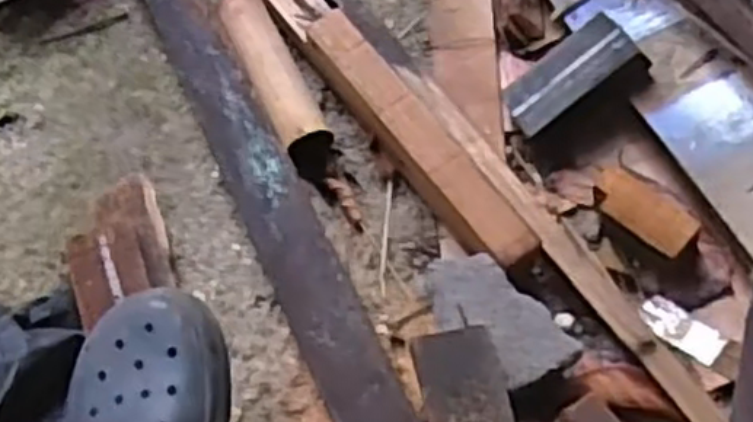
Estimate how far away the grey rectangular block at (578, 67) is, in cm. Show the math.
Edge pixels: (509, 118), (623, 29)
Actual span ≈ 12.4 cm
Apparent span = √((623 - 509)² + (118 - 29)²) = 145 px
Focal length ≈ 970 px
Depth = focal length · actual span / apparent span = 970 · 12.4 / 145 = 83.0 cm
